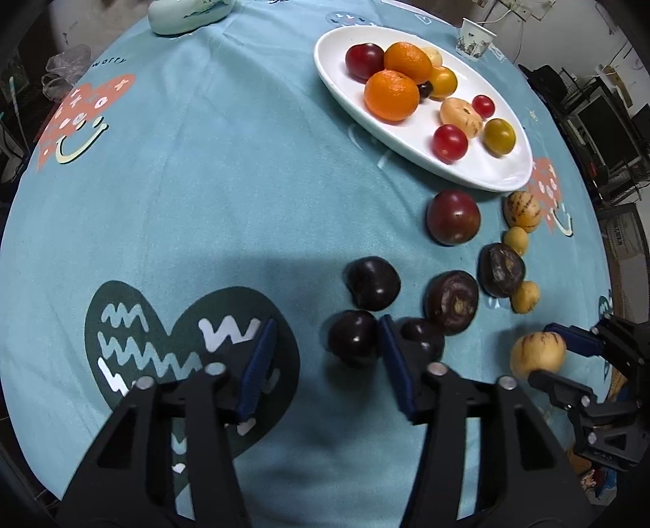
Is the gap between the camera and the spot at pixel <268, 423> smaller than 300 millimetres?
yes
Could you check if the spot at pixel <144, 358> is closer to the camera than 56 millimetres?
no
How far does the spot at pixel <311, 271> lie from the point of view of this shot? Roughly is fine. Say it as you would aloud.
one hundred forty-four millimetres
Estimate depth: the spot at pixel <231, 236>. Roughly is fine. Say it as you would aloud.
one hundred forty millimetres
